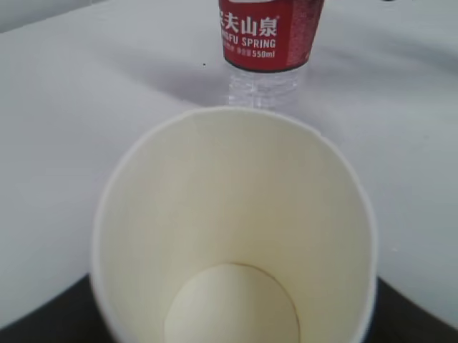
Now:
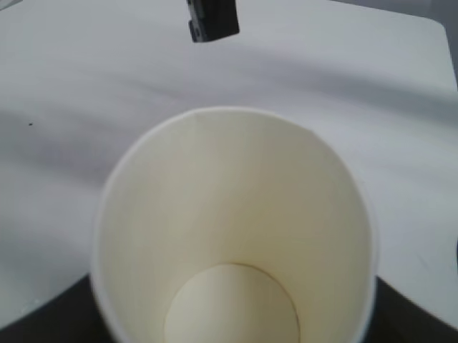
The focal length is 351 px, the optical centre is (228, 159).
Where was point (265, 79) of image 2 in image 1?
[421, 63]
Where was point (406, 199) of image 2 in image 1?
out of view
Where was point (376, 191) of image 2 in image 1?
out of view
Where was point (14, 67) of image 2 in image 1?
[192, 23]
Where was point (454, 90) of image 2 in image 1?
out of view
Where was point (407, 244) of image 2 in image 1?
out of view
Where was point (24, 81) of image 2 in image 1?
[202, 34]
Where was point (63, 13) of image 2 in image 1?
out of view
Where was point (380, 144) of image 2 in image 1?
out of view
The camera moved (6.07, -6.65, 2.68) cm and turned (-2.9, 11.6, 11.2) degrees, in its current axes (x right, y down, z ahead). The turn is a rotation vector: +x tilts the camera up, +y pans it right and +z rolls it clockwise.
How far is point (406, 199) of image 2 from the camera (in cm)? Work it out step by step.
Same point in image 1: out of view, so can't triangulate
Estimated depth ~ 26.6 cm
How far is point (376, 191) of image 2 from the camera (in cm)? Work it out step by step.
Same point in image 1: out of view, so can't triangulate
Estimated depth ~ 27.0 cm
